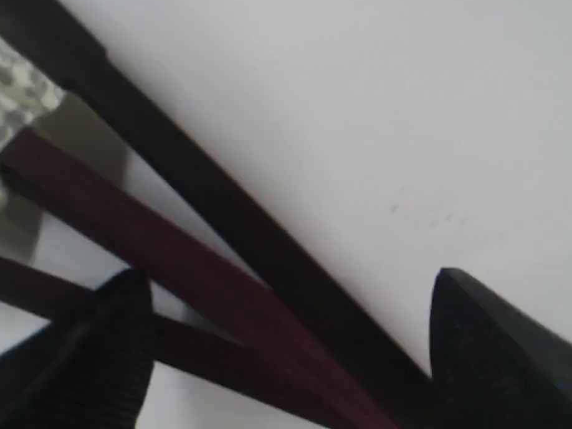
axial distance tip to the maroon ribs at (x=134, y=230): 0.3in
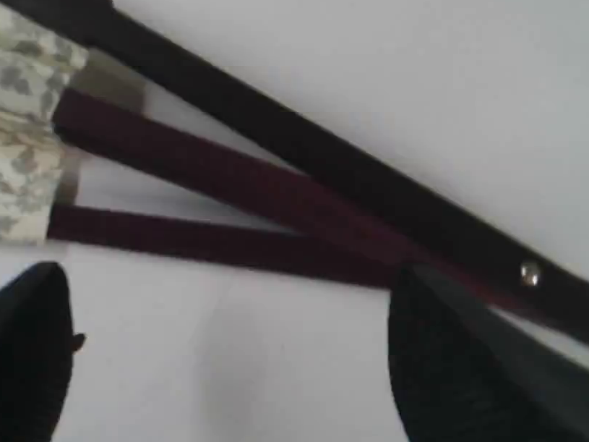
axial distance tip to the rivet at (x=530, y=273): 1.0in
